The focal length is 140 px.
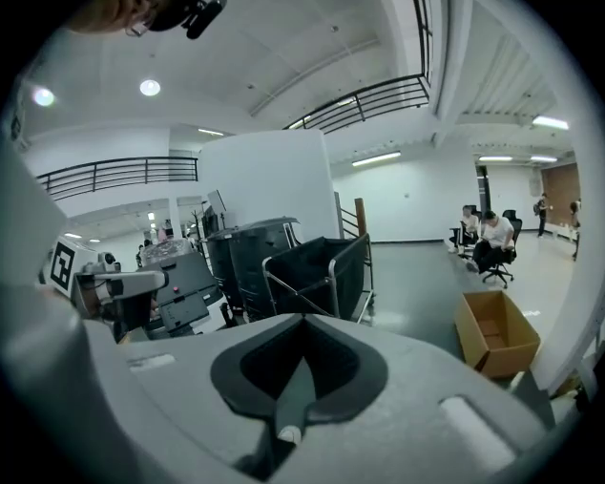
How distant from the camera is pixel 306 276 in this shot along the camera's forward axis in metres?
0.772

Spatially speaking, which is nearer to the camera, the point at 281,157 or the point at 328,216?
the point at 328,216

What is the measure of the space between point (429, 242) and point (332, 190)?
3.301 metres

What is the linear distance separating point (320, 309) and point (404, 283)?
1.553 m

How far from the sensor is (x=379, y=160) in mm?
3293

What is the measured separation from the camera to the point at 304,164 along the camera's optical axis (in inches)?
60.71

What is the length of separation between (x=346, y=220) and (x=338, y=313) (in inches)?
108.57

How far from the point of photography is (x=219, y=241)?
1.516 metres

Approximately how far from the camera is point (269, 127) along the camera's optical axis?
5589 mm

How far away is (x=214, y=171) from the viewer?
2.699 meters

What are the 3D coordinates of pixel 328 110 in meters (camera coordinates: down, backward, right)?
(-3.201, -2.760, 0.623)

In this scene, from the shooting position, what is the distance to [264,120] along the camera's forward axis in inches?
209.35

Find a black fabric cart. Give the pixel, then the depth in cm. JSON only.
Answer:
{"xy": [319, 270], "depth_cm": 72.5}

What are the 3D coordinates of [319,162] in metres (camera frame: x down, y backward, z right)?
(-0.866, -1.456, 0.180)

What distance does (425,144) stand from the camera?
2481 mm

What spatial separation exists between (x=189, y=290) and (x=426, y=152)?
4803 millimetres

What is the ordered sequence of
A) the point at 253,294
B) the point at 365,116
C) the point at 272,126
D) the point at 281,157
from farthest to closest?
1. the point at 272,126
2. the point at 365,116
3. the point at 281,157
4. the point at 253,294

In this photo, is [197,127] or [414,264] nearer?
[414,264]
